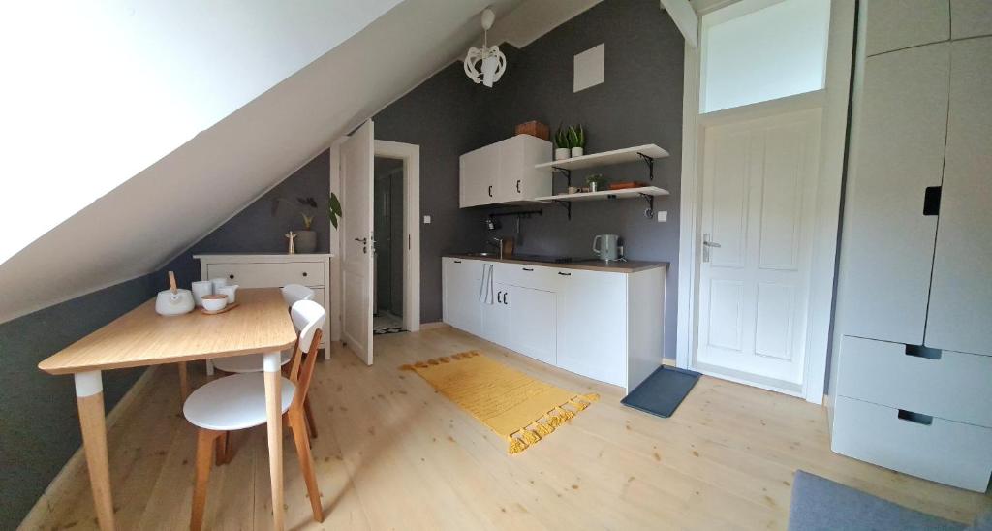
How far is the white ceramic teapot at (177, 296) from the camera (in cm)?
146.9
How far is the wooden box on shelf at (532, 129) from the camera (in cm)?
339.3
